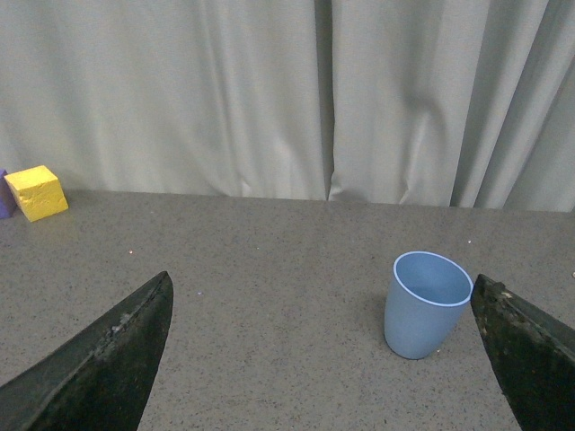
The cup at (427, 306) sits 0.267 m from the gripper's fingertips.
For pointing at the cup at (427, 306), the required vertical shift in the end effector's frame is down.
